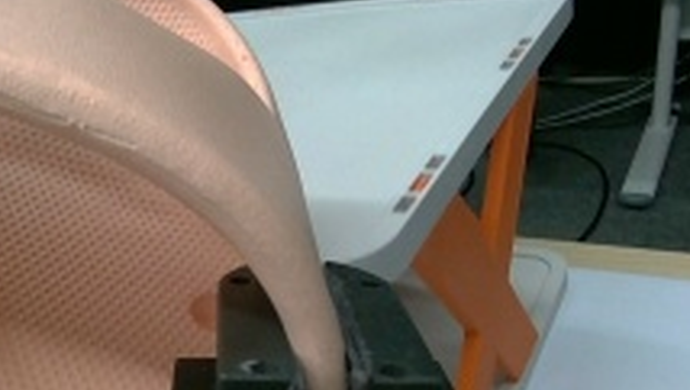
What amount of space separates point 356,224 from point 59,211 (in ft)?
0.286

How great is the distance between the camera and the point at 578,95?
2.292 metres

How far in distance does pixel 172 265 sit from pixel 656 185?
5.723 ft

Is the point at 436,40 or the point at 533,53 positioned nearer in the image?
the point at 533,53

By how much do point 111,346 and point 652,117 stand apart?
6.510 ft

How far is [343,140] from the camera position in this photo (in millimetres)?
266

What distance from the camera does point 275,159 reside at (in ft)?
0.310

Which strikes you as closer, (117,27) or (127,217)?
(117,27)

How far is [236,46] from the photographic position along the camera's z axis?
167mm

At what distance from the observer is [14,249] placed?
0.156 meters

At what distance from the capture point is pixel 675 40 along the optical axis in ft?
6.089

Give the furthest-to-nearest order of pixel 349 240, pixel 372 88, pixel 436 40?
1. pixel 436 40
2. pixel 372 88
3. pixel 349 240

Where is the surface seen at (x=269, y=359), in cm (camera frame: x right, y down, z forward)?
(-0.9, 1.9, 7.8)

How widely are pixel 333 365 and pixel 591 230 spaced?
1681 mm

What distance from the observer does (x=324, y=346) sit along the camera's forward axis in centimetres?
8.2

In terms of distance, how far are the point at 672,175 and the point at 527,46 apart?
1.651m

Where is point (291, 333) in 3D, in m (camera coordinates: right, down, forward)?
(-0.006, 0.016, 0.082)

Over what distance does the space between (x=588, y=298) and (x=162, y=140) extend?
40.3cm

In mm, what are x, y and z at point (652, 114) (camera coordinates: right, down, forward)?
(766, -197, 1955)

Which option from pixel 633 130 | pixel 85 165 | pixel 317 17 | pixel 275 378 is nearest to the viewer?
pixel 275 378

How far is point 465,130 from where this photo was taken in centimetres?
25.0

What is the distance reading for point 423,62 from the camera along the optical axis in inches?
12.73

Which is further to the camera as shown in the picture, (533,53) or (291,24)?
(291,24)
